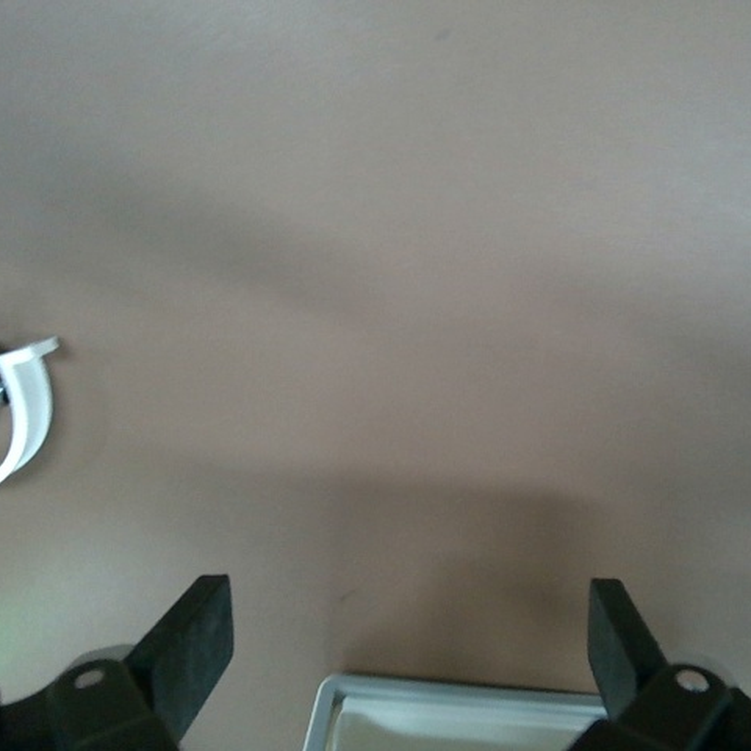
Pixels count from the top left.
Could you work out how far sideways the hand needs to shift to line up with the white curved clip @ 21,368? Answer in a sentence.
For the fingers to line up with the white curved clip @ 21,368, the hand should shift 26.0 cm to the left.
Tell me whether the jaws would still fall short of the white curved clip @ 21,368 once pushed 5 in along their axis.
Yes
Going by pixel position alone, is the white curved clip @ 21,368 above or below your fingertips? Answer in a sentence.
The white curved clip @ 21,368 appears above the fingertips in the photo.
